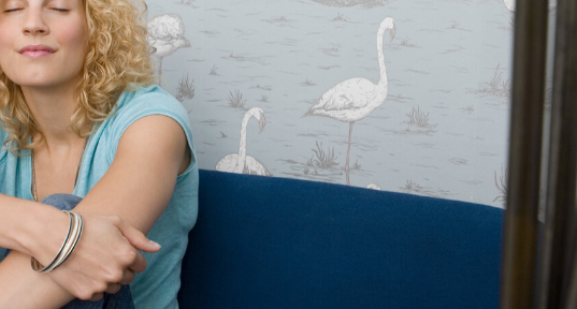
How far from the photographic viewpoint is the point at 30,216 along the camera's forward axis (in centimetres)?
102

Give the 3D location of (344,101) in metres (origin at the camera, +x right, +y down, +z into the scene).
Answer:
(0.12, -0.11, 1.56)

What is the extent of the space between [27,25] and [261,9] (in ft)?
1.76

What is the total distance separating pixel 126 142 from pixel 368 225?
0.44m

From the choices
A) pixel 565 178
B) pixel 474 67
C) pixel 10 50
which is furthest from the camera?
pixel 474 67

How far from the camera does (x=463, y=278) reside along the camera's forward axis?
1245 mm

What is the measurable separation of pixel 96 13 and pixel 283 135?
1.69 ft

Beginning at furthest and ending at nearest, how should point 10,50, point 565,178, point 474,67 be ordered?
point 474,67, point 10,50, point 565,178

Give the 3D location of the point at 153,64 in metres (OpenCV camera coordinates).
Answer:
(-0.31, -0.21, 1.66)

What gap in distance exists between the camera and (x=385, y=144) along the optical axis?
5.17 ft

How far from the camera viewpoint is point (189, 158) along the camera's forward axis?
4.27ft

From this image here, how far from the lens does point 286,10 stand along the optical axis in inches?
62.0

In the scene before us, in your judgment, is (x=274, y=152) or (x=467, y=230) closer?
(x=467, y=230)

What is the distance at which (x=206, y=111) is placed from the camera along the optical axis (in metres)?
1.66

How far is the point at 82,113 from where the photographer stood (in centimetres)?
131

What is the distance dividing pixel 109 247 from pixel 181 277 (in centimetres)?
39

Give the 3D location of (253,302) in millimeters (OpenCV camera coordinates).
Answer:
(-65, 263, 1315)

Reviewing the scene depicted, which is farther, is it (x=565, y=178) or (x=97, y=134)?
(x=97, y=134)

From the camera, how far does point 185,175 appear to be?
4.26 ft

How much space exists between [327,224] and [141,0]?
0.62 metres

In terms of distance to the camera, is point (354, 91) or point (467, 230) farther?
point (354, 91)

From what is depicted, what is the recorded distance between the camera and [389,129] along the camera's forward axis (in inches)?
61.6

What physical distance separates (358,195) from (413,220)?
10 cm
